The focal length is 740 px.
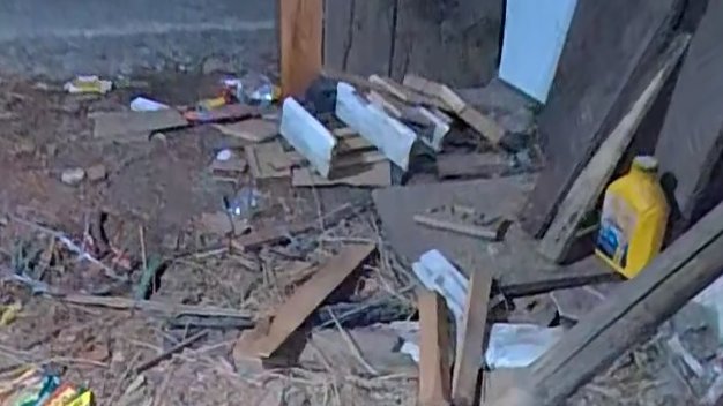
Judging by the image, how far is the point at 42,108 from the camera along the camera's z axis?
6.015 ft

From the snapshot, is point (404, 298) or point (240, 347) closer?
point (240, 347)

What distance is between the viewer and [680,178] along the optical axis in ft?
4.03

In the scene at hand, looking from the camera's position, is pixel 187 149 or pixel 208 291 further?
pixel 187 149

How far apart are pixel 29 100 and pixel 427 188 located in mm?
1088

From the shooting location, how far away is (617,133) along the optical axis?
1.31 meters

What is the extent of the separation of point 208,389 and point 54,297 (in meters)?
0.37

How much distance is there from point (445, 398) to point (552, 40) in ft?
4.87

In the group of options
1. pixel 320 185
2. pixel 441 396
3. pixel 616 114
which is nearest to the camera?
pixel 441 396

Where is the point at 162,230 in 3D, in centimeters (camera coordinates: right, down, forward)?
(-38.5, 5.3, 143.3)

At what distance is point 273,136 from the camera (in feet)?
5.52

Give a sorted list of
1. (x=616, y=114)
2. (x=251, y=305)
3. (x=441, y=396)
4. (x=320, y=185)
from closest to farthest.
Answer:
1. (x=441, y=396)
2. (x=251, y=305)
3. (x=616, y=114)
4. (x=320, y=185)

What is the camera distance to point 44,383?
40.55 inches

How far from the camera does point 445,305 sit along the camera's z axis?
3.800 feet

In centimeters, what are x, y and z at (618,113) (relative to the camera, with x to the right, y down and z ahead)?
(44.8, -15.6, 129.2)

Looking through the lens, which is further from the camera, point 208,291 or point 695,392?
point 208,291

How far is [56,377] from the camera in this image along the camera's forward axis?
104.4 cm

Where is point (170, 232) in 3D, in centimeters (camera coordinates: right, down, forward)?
(-37.0, 5.7, 143.2)

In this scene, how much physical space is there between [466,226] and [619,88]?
37.6 cm

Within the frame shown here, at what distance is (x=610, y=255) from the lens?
1.30 meters

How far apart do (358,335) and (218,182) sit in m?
0.57

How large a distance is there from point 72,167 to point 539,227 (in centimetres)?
96.8

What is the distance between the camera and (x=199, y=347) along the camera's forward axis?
1.11m
